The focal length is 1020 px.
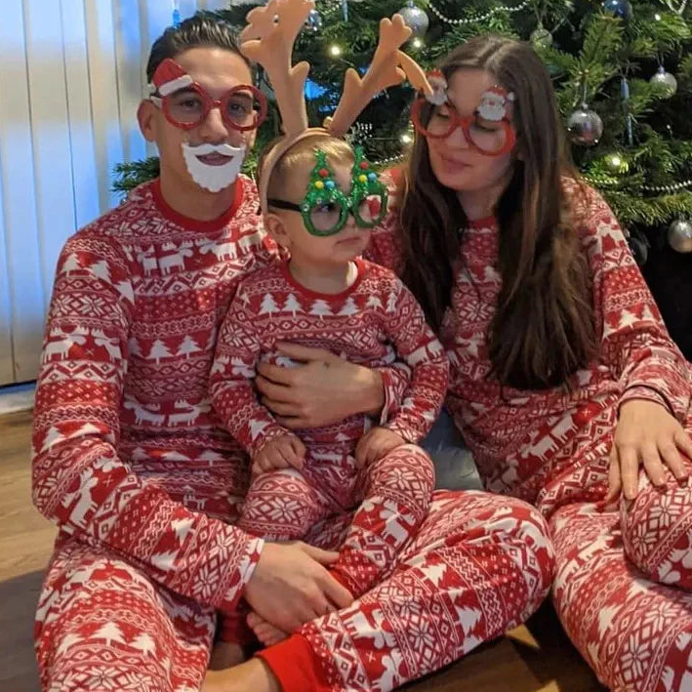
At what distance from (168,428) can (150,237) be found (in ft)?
0.93

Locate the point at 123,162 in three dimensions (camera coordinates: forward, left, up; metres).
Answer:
(3.02, 0.66, 0.54)

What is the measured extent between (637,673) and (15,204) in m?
2.28

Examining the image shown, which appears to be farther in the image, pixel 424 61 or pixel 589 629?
pixel 424 61

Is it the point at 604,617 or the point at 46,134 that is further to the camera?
the point at 46,134

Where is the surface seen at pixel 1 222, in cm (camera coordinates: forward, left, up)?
(292, 99, 36)

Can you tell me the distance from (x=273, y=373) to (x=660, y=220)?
114 cm

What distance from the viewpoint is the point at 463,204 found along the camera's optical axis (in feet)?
5.66

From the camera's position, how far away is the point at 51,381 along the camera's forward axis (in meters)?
1.37

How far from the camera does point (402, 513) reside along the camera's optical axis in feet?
4.67

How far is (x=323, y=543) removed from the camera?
148cm

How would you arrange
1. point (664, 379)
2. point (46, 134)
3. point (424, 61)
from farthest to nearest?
point (46, 134) > point (424, 61) > point (664, 379)

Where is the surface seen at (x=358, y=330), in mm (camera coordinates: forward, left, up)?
(1521, -19, 23)

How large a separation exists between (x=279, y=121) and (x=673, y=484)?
1.23 m

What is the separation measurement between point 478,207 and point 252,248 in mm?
405

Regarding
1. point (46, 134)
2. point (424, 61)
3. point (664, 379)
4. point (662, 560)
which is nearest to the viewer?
point (662, 560)

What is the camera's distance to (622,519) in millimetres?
1396

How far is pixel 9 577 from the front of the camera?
1.78m

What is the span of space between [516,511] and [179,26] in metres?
0.88

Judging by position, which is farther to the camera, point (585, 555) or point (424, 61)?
point (424, 61)

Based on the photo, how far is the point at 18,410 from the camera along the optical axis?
9.40ft

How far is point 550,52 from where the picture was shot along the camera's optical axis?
2.17 metres

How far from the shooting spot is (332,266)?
59.4 inches
